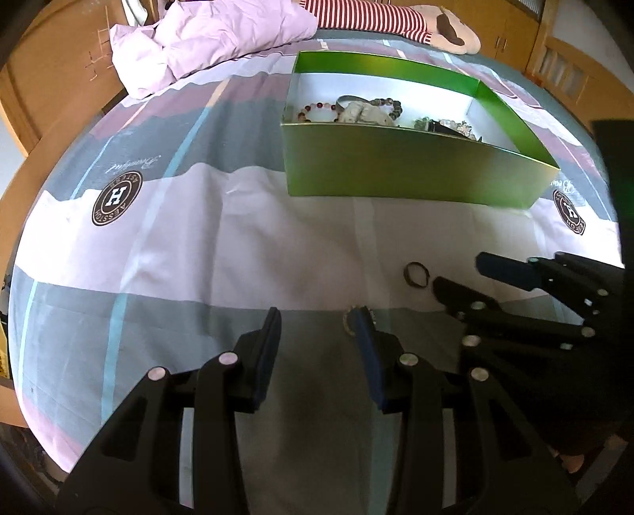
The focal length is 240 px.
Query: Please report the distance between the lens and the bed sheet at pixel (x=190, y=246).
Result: Around 17.4 centimeters.
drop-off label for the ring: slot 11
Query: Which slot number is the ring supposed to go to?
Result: The ring goes to slot 11.
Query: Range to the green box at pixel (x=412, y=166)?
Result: Around 16.8 centimeters.
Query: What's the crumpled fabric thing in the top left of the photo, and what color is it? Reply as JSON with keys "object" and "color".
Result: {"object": "pillow or bundled cloth", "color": "light purple"}
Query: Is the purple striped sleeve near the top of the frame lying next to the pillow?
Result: The striped item up there is red and white, not purple.
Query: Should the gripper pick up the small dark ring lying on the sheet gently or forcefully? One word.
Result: Gently
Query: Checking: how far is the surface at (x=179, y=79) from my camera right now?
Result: Around 37.3 centimeters.
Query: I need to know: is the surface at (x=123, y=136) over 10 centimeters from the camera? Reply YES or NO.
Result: YES.
